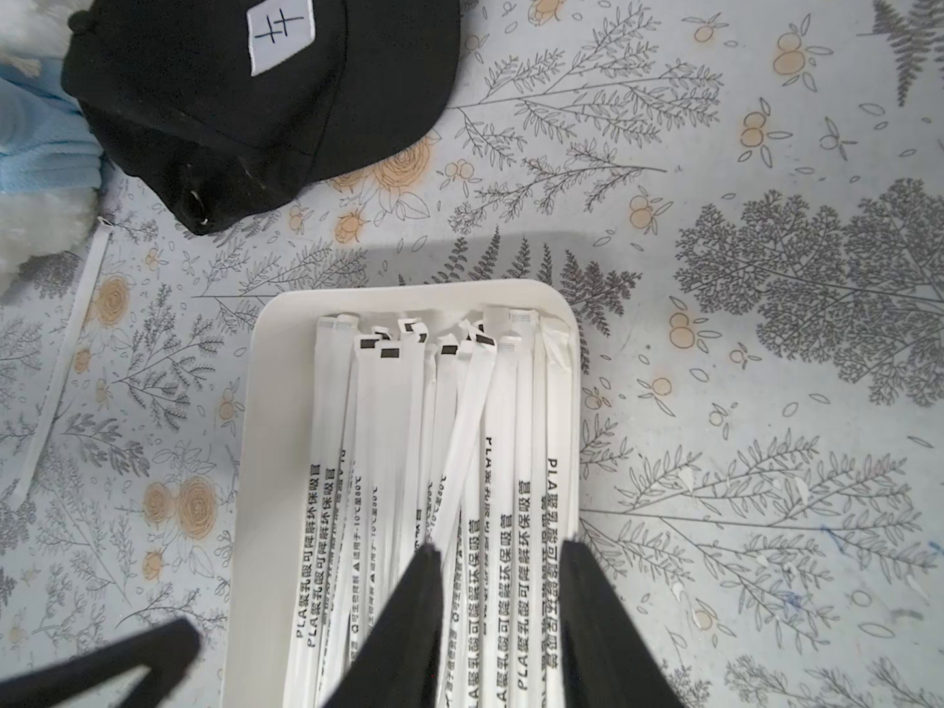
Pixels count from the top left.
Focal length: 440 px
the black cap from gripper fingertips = 31 cm
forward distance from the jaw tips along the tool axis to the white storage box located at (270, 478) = 13 cm
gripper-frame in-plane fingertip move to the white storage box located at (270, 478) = left 14 cm; down 10 cm
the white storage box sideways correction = left 14 cm
